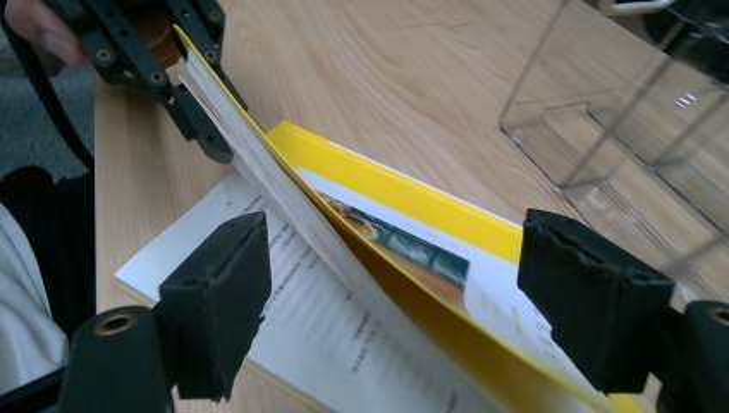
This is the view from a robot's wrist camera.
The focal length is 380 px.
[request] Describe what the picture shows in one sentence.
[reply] Black grippers are around an open book with a yellow cover on a wooden table, with a clear plastic holder nearby.
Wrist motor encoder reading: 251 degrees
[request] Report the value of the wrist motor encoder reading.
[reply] 251 degrees
[request] Tell me the distance from the viewpoint to the raised cover seen at (404, 193). Answer in centimetres. A rough figure will do. Return JSON.
[reply] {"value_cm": 26}
[request] Between the raised cover seen at (404, 193) and the white text page seen at (329, 336), what's the distance (centimetres)? A rough figure will do. Return JSON.
[reply] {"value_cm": 11}
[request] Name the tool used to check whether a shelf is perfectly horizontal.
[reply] A spirit level
[request] What's the depth of the spot at (282, 38) in this frame (centimetres)? A rough figure will do. Return JSON.
[reply] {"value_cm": 37}
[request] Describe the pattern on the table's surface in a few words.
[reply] Light wood grain
[request] So how far away from us is the white text page seen at (329, 336) in this picture (centimetres)? A rough figure will do. Return JSON.
[reply] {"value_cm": 19}
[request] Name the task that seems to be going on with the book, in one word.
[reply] Closing
